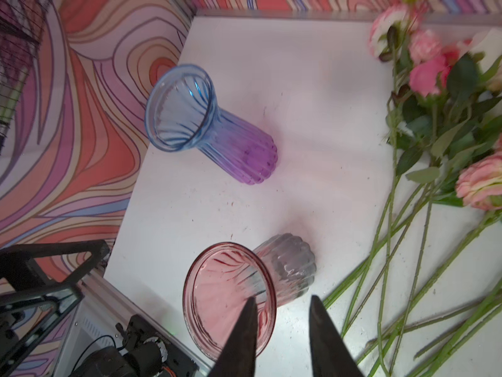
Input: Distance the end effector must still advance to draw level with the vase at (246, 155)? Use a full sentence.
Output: Moving straight along its axis, the tool tip reaches the level of the vase at (246, 155) after 26.7 centimeters.
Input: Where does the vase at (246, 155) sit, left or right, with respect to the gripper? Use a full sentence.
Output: In the photo, the vase at (246, 155) is found to the left of the gripper.
